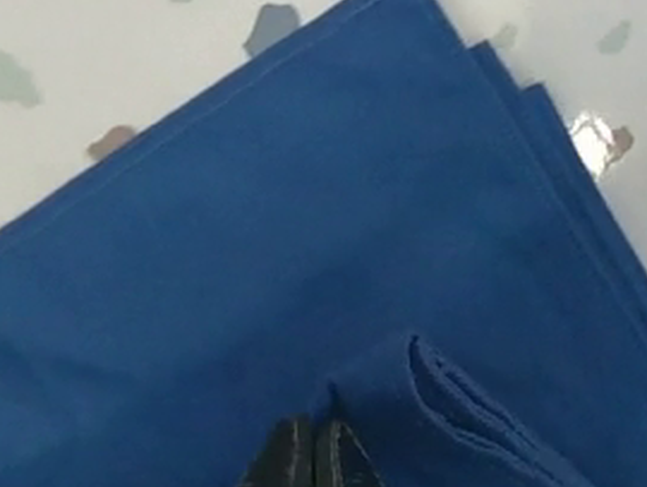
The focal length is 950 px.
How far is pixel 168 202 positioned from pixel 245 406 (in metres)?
0.049

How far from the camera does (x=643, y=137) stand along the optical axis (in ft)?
0.685

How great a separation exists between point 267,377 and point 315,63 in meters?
0.070

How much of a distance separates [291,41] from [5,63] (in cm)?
6.6

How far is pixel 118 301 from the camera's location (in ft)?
0.703

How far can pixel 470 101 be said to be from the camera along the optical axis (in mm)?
209

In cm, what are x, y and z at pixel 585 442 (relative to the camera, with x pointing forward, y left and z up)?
(20.5, -5.8, -4.4)

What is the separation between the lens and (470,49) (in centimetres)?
21.1

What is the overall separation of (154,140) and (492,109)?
0.248 ft

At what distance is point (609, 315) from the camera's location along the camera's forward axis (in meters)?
0.207

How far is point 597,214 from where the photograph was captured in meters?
0.208

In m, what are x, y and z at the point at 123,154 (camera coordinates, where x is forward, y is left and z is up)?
(0.217, 0.045, 0.020)

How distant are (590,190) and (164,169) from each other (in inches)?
3.74

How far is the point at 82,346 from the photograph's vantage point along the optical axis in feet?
0.702

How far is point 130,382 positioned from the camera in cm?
21.2

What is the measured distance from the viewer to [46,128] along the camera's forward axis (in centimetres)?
21.9

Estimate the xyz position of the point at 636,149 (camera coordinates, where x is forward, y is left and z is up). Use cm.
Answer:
(20.9, -6.8, 2.0)
